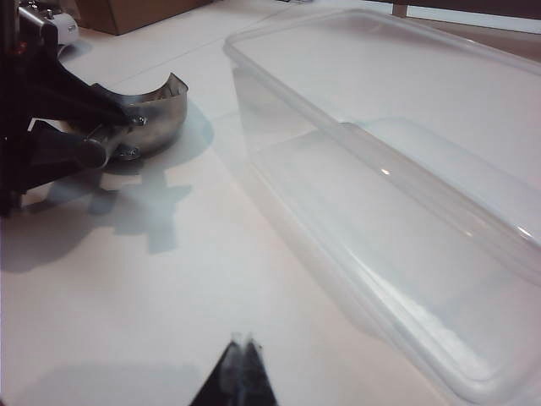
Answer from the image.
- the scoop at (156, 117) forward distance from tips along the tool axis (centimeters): 25.5
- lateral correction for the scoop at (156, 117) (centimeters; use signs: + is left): +9.3
